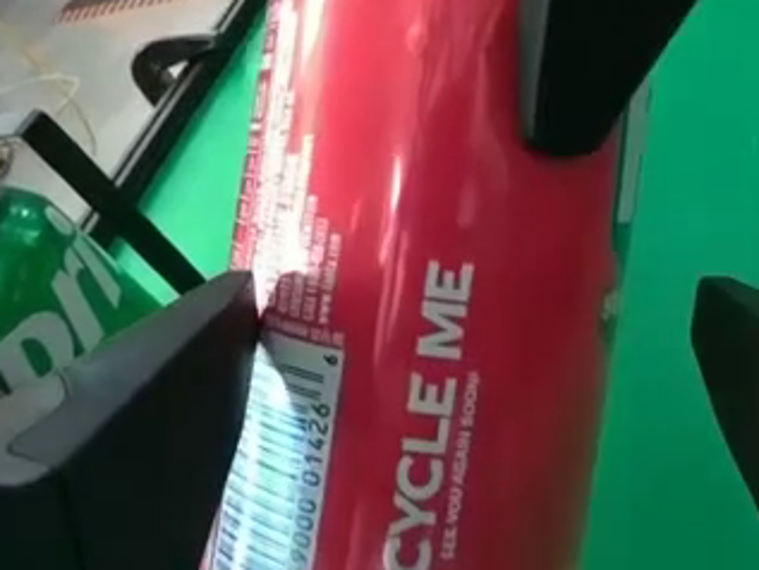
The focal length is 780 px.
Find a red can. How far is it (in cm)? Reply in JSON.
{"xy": [424, 238], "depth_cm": 10.2}
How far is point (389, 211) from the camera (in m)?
0.102
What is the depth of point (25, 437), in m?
0.061
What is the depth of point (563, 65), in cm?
9.9
